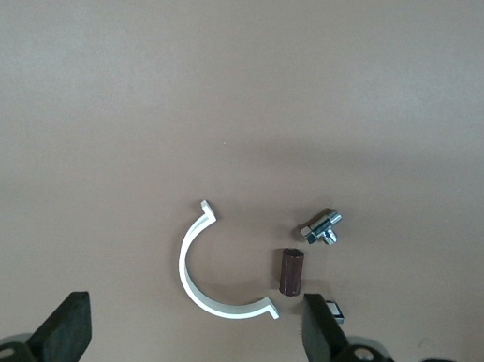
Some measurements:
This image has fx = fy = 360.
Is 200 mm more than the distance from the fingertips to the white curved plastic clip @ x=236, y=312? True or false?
false
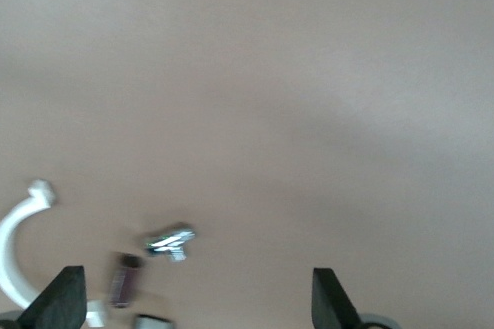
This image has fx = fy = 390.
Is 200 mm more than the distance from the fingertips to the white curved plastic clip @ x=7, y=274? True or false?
false
